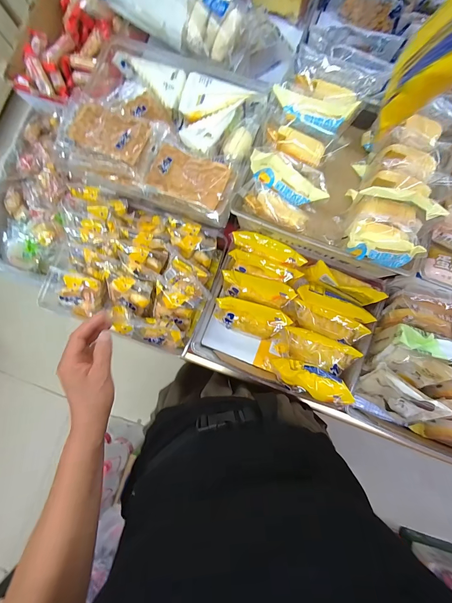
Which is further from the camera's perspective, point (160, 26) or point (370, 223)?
point (160, 26)

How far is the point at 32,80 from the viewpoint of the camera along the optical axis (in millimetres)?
606

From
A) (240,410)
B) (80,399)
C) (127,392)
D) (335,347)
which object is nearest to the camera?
(80,399)

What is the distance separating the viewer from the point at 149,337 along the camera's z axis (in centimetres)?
51.4

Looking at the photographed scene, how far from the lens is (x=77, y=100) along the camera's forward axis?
453 mm

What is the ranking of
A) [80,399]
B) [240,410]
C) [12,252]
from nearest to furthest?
1. [80,399]
2. [240,410]
3. [12,252]

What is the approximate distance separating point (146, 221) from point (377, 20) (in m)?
0.543

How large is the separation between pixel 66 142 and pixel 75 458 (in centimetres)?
45.5

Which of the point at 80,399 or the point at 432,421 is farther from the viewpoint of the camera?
the point at 432,421

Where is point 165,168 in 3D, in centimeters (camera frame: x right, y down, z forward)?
(-9.5, -21.0, 44.4)

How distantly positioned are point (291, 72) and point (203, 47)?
15.4 centimetres

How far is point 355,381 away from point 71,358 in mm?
463

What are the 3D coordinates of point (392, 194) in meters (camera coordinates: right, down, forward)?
(0.229, -0.147, 0.389)

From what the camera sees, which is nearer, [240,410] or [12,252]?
[240,410]

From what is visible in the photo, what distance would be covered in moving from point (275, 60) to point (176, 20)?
0.193m

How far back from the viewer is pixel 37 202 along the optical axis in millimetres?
634

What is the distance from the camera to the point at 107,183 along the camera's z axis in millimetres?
490

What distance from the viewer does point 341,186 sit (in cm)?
49.3

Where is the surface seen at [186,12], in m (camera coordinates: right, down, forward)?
(-0.062, -0.454, 0.444)

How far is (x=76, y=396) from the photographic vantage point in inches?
12.85

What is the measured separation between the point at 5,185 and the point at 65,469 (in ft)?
2.095

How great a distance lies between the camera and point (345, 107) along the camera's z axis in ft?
1.349

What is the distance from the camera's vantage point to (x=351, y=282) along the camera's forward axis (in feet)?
1.706
